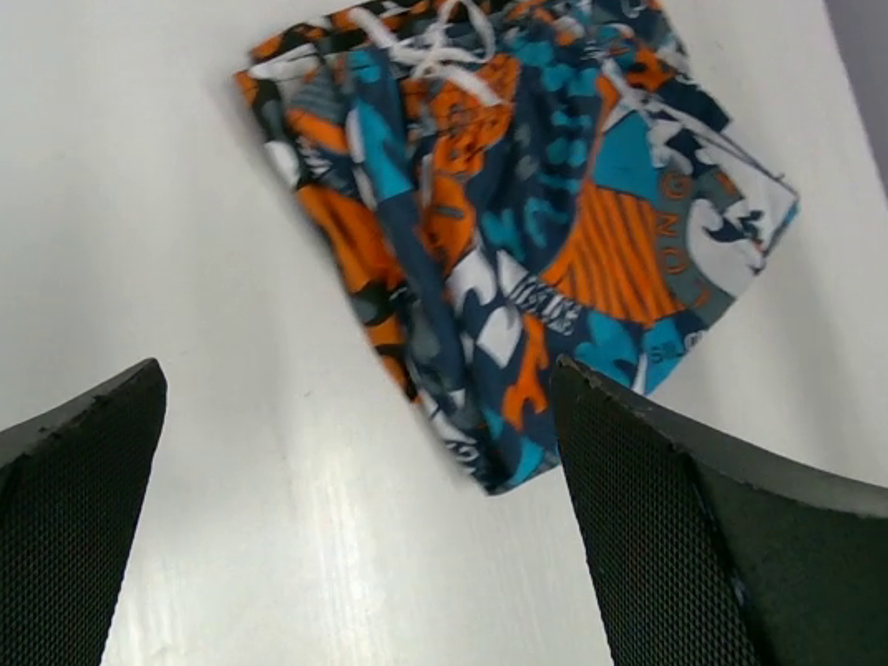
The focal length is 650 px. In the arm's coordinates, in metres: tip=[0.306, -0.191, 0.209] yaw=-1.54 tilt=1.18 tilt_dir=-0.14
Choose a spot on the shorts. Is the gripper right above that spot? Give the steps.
Shorts: at (523, 210)
Going straight down, the gripper lands at: (208, 425)
Offset right in the picture ≈ 0.161 m
Offset up in the picture ≈ 0.120 m
Picture right, in the arm's axes = (cos(yaw), sin(yaw)) = (cos(-1.54), sin(-1.54)) = (0.031, -1.000)
Picture up, in the arm's axes = (-sin(yaw), cos(yaw)) = (1.000, 0.031)
Move = offset right · picture right + offset up · picture up = 0.161 · (0.031, -1.000) + 0.120 · (1.000, 0.031) = (0.125, -0.157) m
Goal = tip + move = (0.306, -0.191) + (0.125, -0.157) = (0.431, -0.348) m
Length of the move = √(0.125² + (-0.157)²) = 0.201 m
Lined up (within 0.02 m)? 0.201 ≥ 0.02, so no
